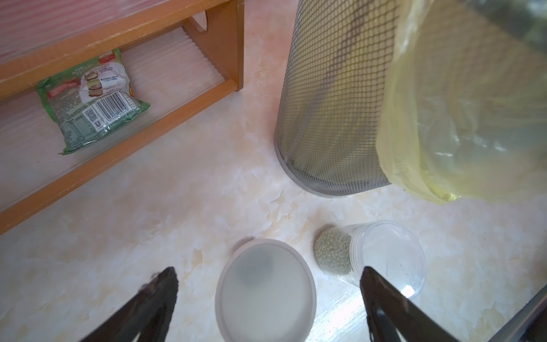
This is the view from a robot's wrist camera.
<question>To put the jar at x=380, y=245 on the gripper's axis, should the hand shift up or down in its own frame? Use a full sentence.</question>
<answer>For pointing at the jar at x=380, y=245, the required vertical shift in gripper coordinates is down.</answer>
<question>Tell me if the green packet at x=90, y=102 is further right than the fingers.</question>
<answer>No</answer>
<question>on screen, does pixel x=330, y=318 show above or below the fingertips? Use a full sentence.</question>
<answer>In the image, pixel x=330, y=318 is below the fingertips.</answer>
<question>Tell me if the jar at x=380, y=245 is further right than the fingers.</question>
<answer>Yes</answer>
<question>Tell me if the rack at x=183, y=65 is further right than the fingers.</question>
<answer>No</answer>
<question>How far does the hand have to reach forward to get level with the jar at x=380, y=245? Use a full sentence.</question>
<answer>The along-axis distance from the fingertips to the jar at x=380, y=245 works out to 6.5 cm.</answer>
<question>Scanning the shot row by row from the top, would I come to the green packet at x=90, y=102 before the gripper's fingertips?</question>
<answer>Yes.</answer>
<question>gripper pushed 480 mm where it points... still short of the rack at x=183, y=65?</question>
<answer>No</answer>
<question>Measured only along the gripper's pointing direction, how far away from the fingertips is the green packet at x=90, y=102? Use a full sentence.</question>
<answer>The approach depth from the fingertips to the green packet at x=90, y=102 is about 20.5 cm.</answer>
